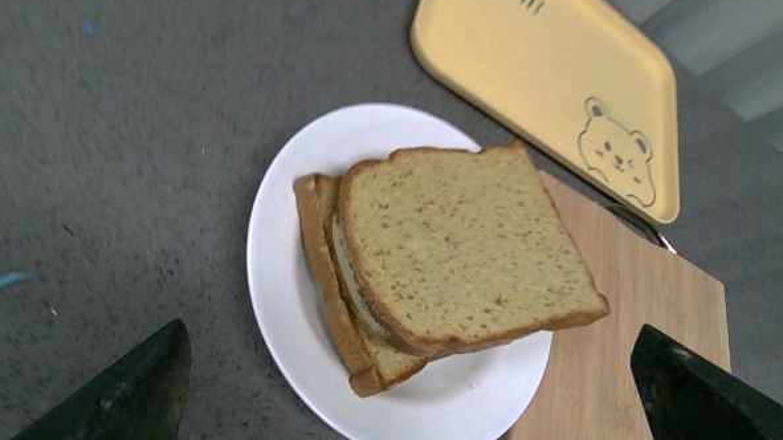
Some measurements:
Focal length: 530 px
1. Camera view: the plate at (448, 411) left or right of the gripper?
right
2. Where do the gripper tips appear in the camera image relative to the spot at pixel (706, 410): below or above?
above
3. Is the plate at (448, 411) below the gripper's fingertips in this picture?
yes
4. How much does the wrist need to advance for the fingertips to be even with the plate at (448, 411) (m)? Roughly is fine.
around 0.12 m
